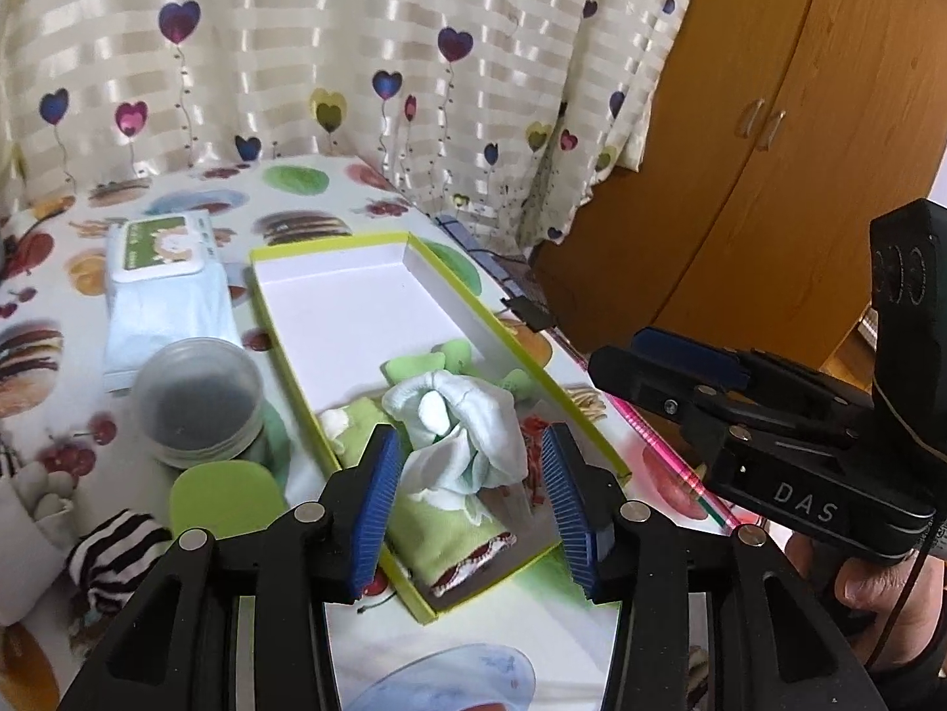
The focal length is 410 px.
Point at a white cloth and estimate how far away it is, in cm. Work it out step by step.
Pixel: (482, 451)
Edges: (412, 448), (519, 425)
Apparent span = √((519 − 412)² + (448 − 425)²) = 109 px
Real span ≈ 5.3 cm
Depth = focal length × real span ÷ apparent span = 410 × 5.3 ÷ 109 = 19.9 cm
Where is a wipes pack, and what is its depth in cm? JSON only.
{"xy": [168, 288], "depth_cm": 18.6}
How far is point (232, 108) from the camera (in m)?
0.438
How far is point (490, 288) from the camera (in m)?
0.401
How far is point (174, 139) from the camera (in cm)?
41.2
